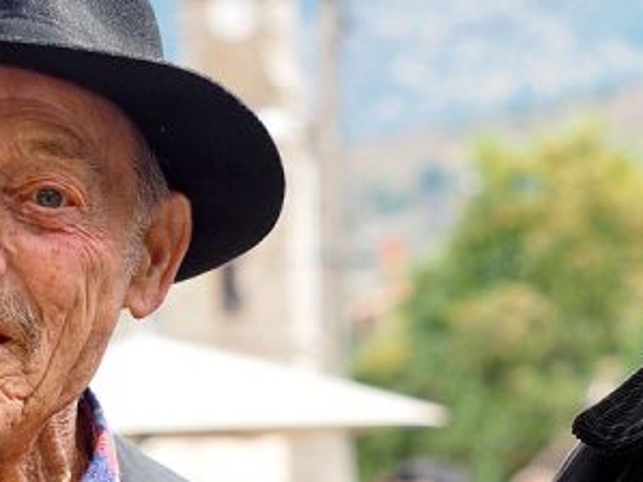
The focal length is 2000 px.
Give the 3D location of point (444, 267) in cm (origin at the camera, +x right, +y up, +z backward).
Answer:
(318, -69, -5178)

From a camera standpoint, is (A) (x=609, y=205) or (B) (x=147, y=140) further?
(A) (x=609, y=205)

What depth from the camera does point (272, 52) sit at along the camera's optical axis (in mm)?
48704

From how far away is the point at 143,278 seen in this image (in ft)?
10.2

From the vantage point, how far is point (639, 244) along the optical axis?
51845 millimetres

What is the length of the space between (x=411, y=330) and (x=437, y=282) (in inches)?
56.6

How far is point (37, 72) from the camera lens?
290 cm

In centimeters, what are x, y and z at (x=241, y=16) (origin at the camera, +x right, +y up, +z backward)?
(-189, 539, -4861)

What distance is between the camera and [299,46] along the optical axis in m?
53.4

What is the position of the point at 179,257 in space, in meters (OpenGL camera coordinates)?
(-0.23, -0.03, -3.22)

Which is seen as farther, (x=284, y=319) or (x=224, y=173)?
(x=284, y=319)

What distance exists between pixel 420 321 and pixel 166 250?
1894 inches

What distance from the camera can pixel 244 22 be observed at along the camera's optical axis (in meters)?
48.6

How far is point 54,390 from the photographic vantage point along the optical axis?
9.49ft

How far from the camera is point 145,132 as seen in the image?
3058mm

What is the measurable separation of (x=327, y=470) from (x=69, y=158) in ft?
128

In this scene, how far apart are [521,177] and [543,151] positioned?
89 centimetres

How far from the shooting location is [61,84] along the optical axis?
9.57ft

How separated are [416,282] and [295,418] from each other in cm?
4343

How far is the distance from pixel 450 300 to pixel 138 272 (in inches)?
1905

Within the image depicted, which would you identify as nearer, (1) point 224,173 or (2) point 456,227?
(1) point 224,173
